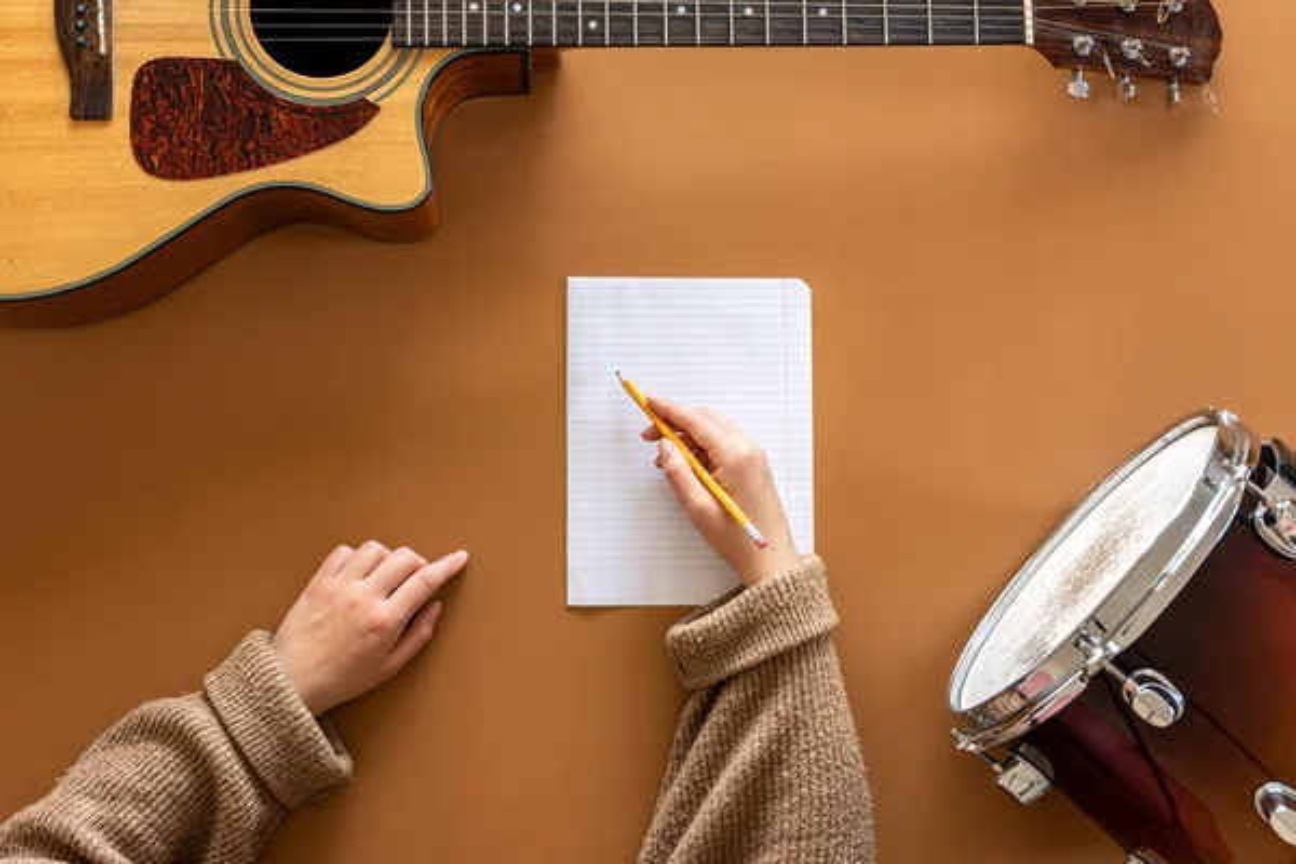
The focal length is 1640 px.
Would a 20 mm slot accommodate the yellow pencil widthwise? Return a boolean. True
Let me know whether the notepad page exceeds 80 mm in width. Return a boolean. True
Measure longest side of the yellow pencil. 161 mm.
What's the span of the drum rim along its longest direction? 262 mm.
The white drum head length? 260 mm.
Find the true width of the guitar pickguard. 79 mm.
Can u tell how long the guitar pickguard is 169 mm.
